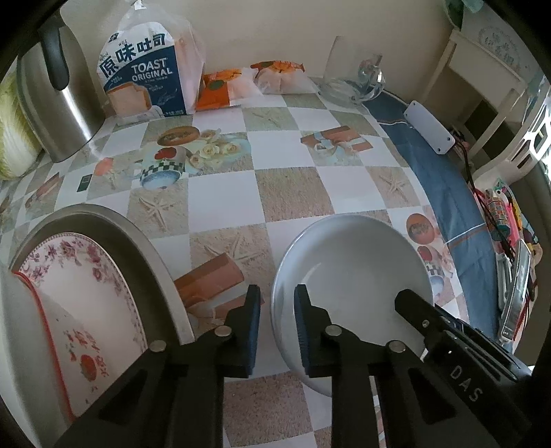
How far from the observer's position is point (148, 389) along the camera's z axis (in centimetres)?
4.4

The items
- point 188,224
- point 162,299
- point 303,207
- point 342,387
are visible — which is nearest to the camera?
point 342,387

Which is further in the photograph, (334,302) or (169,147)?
(169,147)

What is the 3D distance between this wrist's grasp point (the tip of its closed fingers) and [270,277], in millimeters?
33

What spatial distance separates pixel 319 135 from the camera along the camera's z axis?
9.58 inches

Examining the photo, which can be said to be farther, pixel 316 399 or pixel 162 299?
pixel 316 399

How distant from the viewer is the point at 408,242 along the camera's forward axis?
0.431 feet

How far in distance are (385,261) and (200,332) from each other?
14.6 centimetres

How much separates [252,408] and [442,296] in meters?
0.217

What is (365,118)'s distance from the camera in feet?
0.938

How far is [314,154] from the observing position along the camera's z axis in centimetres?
22.5

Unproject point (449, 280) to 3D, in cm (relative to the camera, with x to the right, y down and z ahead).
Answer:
(20.7, 5.2, 18.2)

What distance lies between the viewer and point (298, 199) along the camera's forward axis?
196 mm

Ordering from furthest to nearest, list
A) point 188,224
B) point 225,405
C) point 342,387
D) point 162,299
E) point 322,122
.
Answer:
point 322,122 > point 188,224 > point 225,405 > point 162,299 > point 342,387

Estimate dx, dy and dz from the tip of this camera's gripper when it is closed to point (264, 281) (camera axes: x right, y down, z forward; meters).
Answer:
(-0.008, 0.000, 0.031)

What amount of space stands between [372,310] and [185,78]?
0.306m

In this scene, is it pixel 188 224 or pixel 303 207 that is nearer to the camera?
pixel 188 224

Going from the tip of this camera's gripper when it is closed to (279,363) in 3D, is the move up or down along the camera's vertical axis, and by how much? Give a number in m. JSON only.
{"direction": "down", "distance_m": 0.059}

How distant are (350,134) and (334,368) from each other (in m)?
0.282

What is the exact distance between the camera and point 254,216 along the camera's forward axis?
183mm

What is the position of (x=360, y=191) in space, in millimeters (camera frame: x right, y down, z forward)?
(93, -49, 212)

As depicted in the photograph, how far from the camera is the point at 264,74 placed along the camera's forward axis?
250 mm

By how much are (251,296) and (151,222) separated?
12.6 centimetres

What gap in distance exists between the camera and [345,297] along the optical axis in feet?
0.455

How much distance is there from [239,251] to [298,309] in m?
0.083

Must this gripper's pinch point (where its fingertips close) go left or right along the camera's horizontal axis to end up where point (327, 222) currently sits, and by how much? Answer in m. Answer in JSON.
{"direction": "right", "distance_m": 0.033}

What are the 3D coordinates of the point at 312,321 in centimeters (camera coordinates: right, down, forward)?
(1.6, 3.7, 8.6)
